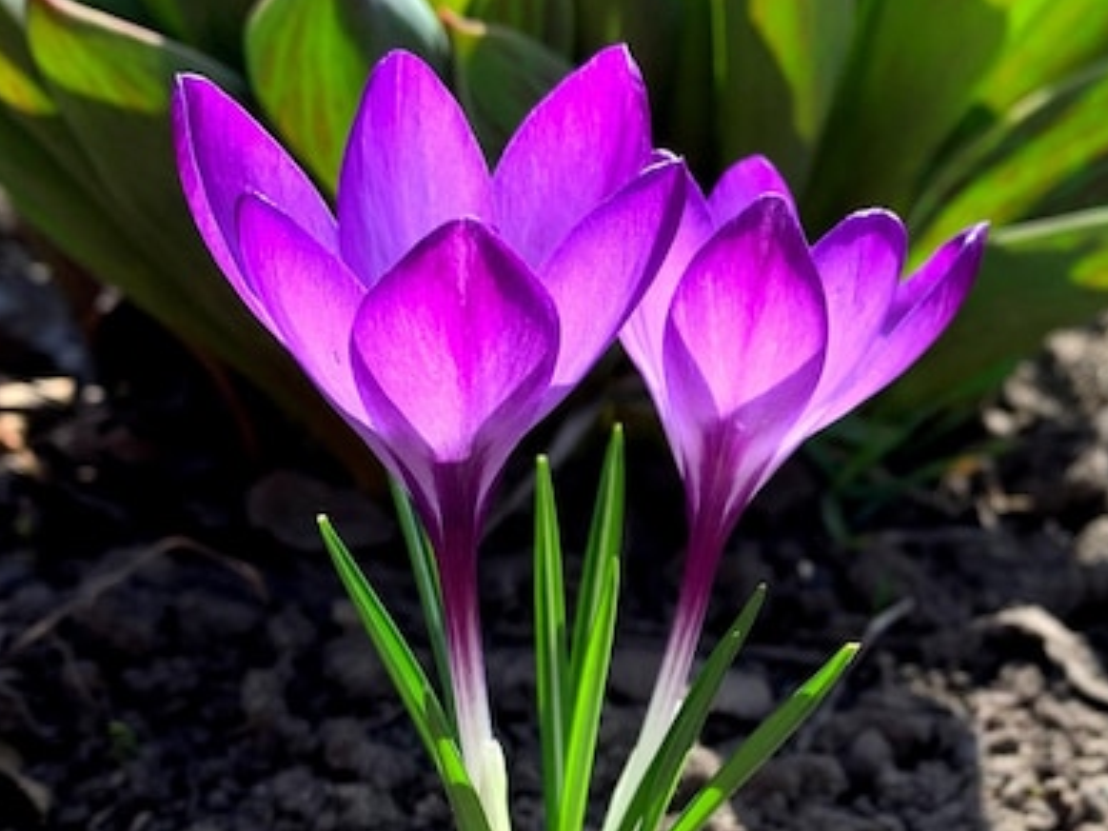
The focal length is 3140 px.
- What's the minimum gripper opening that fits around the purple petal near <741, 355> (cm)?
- 1.8 cm
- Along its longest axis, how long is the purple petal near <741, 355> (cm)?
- 3.7 cm
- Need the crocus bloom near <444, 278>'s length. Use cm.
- 7.9 cm
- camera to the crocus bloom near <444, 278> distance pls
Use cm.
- 33.9 cm
